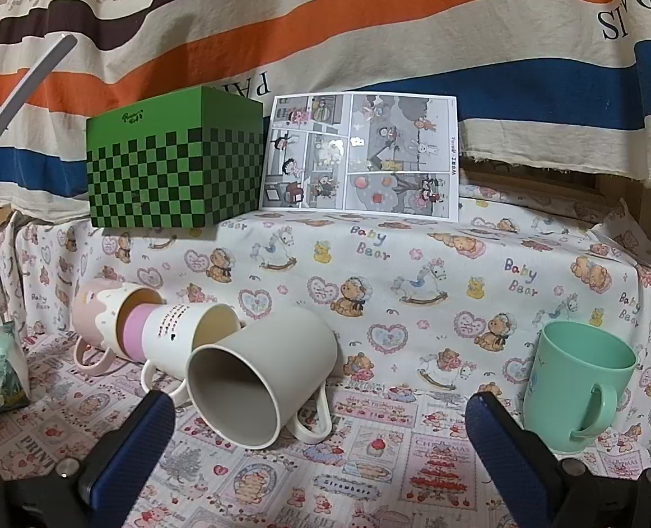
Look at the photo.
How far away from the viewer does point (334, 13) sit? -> 13.5 inches
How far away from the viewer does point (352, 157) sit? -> 14.9 inches
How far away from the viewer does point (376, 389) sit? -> 12.0 inches
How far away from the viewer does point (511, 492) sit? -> 2.5 inches
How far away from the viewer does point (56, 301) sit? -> 16.8 inches
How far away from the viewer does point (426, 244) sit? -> 10.6 inches
